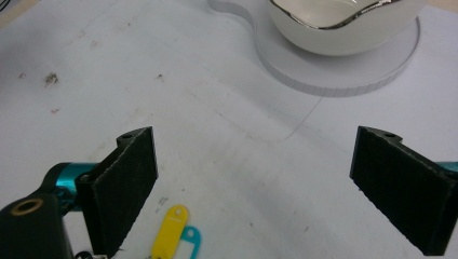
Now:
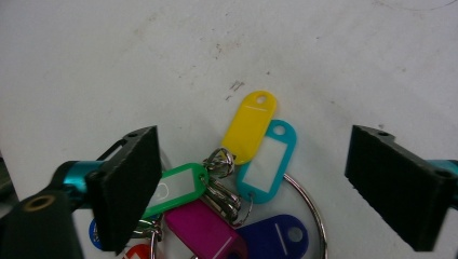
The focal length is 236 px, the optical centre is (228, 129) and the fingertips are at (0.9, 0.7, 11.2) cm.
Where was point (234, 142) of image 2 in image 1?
[160, 248]
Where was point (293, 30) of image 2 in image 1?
[198, 157]
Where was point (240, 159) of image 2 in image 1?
out of view
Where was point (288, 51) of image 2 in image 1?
[196, 172]
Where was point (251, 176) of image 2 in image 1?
out of view
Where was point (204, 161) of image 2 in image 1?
out of view
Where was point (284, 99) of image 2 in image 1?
[193, 209]
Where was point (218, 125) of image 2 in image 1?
[150, 234]
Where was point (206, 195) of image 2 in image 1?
out of view
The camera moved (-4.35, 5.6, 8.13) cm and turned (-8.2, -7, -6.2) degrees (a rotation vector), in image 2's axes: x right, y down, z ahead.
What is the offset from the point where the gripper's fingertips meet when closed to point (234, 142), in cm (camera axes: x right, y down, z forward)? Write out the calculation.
Same point in image 1: (160, 248)
Lens distortion: small
With the camera's turn undone = (160, 248) rotated by (8.2, 7, 6.2) degrees = (184, 200)
Shift in y = 200 - 142 = 58 px
Pixels from centre = 200 - 129 = 71 px
Depth = (focal length · move down - pixels from centre · move ahead) / shift = (236 · 5.6 - 71 · 8.13) / 58 = (1321.6 - 577.23) / 58 = 744.37 / 58 = 12.8 cm
Right of the camera = (x - centre x) · depth / focal length = (234 - 228) · 12.8 / 236 = 0.3 cm
Down from the camera = (y - centre y) · depth / focal length = (142 - 129) · 12.8 / 236 = 0.7 cm
From the fingertips = (right, down, depth) - fingertips = (0.3, 0.7, 12.8) - (0.9, 0.7, 11.2) = (-0.6, 0.0, 1.6) cm
Is that point where the fingertips would close? maybe
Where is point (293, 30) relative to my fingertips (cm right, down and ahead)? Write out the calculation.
Same point in image 1: (198, 157)
Lens distortion: small
With the camera's turn undone = (198, 157) rotated by (8.2, 7, 6.2) degrees = (226, 121)
Shift in y = 121 - 30 = 91 px
Pixels from centre = 121 - 129 = -8 px
Depth = (focal length · move down - pixels from centre · move ahead) / shift = (236 · 5.6 - (-8) · 8.13) / 91 = (1321.6 - (-65.04)) / 91 = 1386.64 / 91 = 15.2 cm
Right of the camera = (x - centre x) · depth / focal length = (293 - 228) · 15.2 / 236 = 4.2 cm
Down from the camera = (y - centre y) · depth / focal length = (30 - 129) · 15.2 / 236 = -6.4 cm
From the fingertips = (right, down, depth) - fingertips = (4.2, -6.4, 15.2) - (0.9, 0.7, 11.2) = (3.3, -7.1, 4.0) cm
Is that point where the fingertips would close? no
